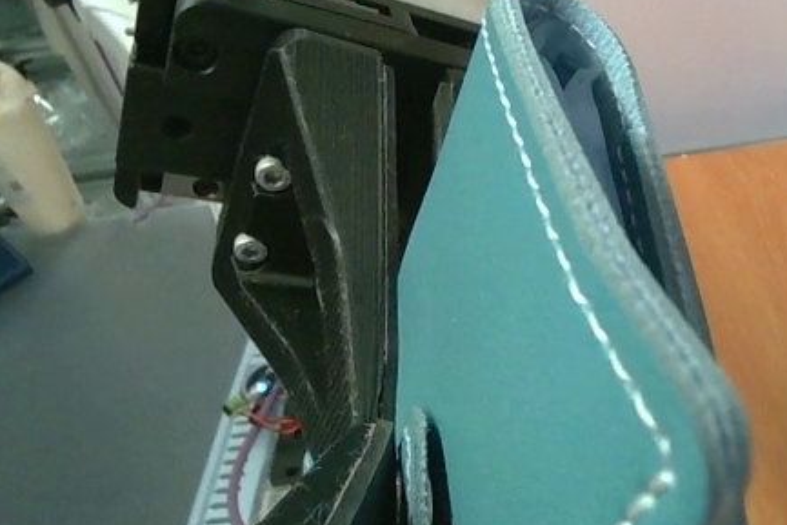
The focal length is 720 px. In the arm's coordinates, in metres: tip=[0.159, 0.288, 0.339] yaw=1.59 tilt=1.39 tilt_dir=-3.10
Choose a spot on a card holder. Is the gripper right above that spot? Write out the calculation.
Card holder: at (567, 380)
Where the gripper would land: (492, 460)
Offset right in the image: about 0.011 m
Offset up in the image: about -0.018 m (measured in the arm's xy plane; from this camera angle, the point appears above the landing spot)
Image right, in the arm's axes = (cos(yaw), sin(yaw)) = (cos(1.59), sin(1.59)) = (-0.019, 1.000)
Image up, in the arm's axes = (-sin(yaw), cos(yaw)) = (-1.000, -0.019)
Move = offset right * image right + offset up * image up = 0.011 * (-0.019, 1.000) + (-0.018) * (-1.000, -0.019) = (0.018, 0.011) m
Target = tip + move = (0.159, 0.288) + (0.018, 0.011) = (0.177, 0.299) m
Distance to move = sqrt(0.018^2 + 0.011^2) = 0.021 m
Lined up (within 0.02 m)? 0.021 >= 0.02, so no
